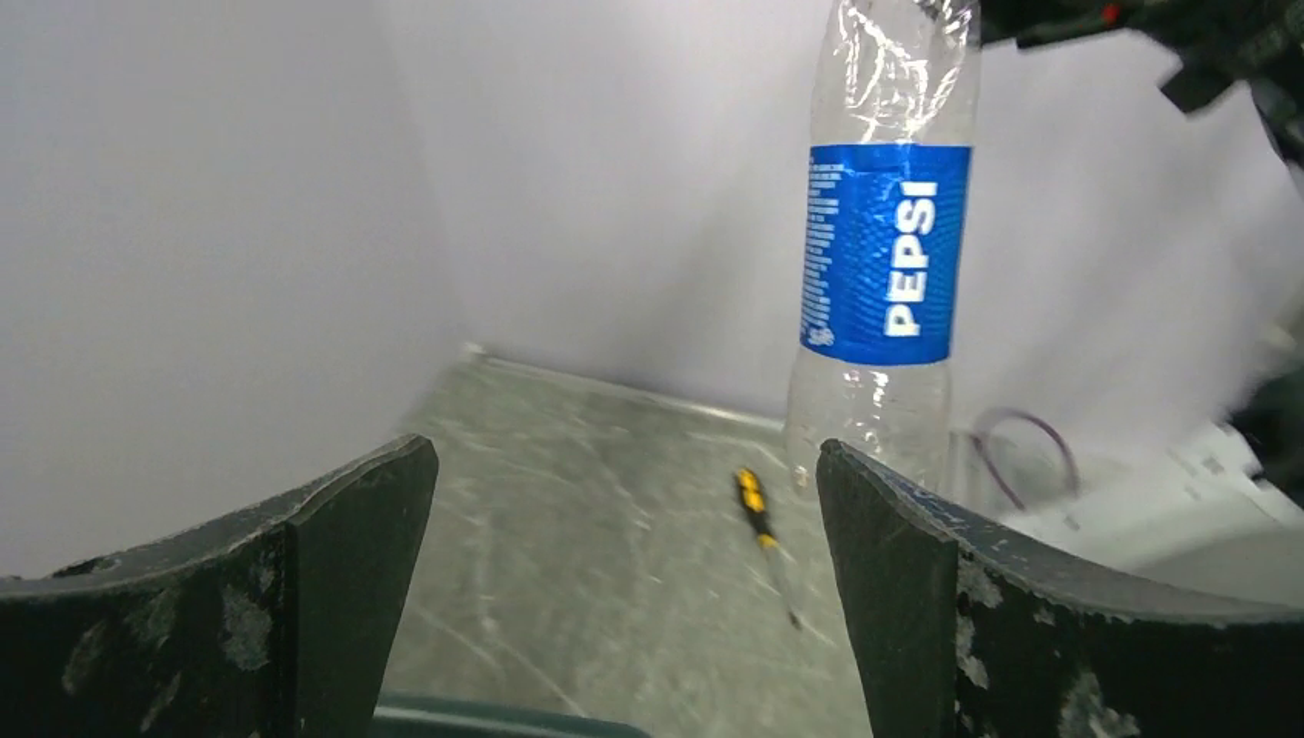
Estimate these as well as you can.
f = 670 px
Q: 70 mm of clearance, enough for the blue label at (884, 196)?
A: Yes
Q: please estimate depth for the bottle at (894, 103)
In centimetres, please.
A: 23.0 cm
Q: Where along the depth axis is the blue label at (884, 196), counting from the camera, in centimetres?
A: 22.6 cm
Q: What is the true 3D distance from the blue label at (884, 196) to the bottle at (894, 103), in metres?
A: 0.034 m
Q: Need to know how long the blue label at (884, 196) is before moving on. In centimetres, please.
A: 7.7 cm
